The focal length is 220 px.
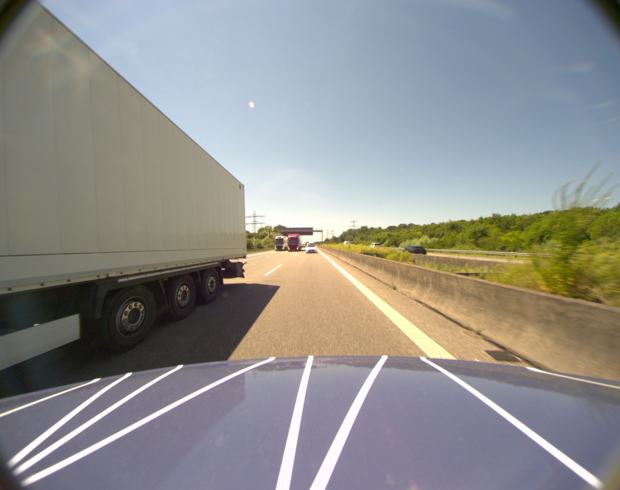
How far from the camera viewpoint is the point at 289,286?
8439 millimetres

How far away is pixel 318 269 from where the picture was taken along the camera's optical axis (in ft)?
46.1

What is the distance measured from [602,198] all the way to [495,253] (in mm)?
36705

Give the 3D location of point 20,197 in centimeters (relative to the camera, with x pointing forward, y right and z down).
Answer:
(206, -275, -47)

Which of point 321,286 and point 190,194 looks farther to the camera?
point 321,286

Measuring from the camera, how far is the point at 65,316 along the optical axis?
280 cm

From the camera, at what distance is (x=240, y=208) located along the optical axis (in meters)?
8.32

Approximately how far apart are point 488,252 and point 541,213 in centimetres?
5519

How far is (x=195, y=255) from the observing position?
5035 millimetres

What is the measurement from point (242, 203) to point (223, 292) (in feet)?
11.5

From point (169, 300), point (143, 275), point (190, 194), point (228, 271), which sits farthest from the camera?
point (228, 271)

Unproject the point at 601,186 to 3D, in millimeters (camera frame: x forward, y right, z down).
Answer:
(2331, 3109, -655)

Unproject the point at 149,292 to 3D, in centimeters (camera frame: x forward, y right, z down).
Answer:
(394, -293, 82)

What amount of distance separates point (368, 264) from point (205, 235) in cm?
754

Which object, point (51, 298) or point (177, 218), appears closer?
point (51, 298)

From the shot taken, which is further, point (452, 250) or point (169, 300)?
point (452, 250)

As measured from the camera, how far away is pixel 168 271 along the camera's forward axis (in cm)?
409

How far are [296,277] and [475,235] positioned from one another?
199ft

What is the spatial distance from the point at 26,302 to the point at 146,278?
1.55 meters

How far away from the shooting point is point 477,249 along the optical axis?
119ft

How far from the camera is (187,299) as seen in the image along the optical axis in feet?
15.8

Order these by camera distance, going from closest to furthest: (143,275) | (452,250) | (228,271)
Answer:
(143,275), (228,271), (452,250)

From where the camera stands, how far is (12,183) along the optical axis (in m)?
2.00
